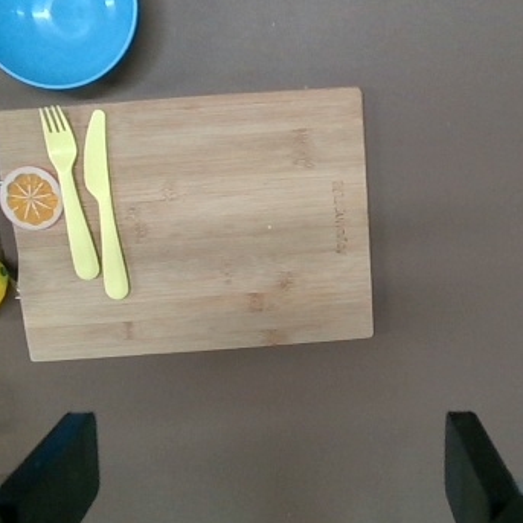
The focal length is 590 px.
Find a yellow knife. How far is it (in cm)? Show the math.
Pixel: (96, 148)
Opposite edges: (90, 118), (116, 298)
Span in the image = sqrt((116 - 90)^2 + (298 - 118)^2) = 182 px
Physical span ≈ 16.5 cm
Depth = focal length * physical span / span in the image = 590 * 16.5 / 182 = 53.5 cm
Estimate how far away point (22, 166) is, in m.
0.524
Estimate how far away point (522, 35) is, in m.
0.537
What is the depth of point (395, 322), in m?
0.578
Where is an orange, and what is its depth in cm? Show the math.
Pixel: (28, 191)
Opposite edges: (30, 166), (30, 229)
Span in the image = 229 - 166 = 63 px
Physical span ≈ 5.7 cm
Depth = focal length * physical span / span in the image = 590 * 5.7 / 63 = 53.4 cm
